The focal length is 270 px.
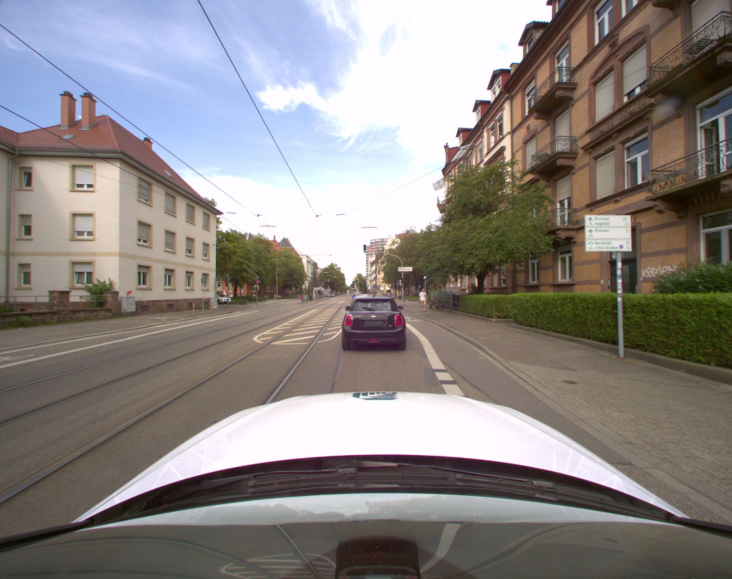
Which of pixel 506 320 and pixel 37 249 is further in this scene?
pixel 37 249

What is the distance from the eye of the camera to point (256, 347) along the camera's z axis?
26.6 ft

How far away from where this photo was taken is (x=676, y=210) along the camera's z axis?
950 cm

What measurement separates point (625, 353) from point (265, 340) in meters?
9.52

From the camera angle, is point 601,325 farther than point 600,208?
No

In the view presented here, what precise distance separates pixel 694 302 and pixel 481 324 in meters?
7.44

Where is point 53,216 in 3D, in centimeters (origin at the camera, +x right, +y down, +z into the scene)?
(-1972, -435, 1702)

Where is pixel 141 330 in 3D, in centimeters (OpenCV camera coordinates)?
(-1083, 196, 1289)

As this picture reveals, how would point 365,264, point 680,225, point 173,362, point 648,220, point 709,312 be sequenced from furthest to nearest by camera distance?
1. point 365,264
2. point 648,220
3. point 680,225
4. point 173,362
5. point 709,312

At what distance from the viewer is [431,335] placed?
386 inches

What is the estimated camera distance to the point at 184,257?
2397 cm

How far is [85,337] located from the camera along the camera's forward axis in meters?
10.7

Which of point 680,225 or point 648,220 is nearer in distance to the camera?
point 680,225

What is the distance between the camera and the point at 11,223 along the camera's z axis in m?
16.6

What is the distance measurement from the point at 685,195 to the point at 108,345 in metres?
19.3

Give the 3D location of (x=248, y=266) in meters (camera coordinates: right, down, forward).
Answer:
(-21.62, -3.70, 48.17)

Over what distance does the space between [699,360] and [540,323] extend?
4.14 metres

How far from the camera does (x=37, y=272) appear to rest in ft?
55.4

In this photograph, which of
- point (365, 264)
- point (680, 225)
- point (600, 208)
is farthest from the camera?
point (365, 264)

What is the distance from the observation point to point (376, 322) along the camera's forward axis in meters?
6.83

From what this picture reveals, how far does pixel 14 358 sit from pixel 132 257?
45.1ft

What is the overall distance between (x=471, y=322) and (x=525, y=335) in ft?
13.9

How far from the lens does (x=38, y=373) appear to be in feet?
18.0
